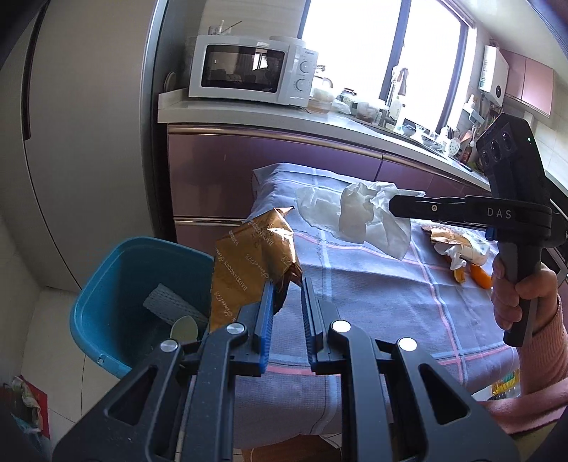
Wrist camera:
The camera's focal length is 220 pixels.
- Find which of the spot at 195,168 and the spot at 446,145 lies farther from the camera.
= spot at 446,145
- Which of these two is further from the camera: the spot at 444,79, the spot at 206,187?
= spot at 444,79
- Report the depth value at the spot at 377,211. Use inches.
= 6.7
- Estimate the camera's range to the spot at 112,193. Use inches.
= 18.6
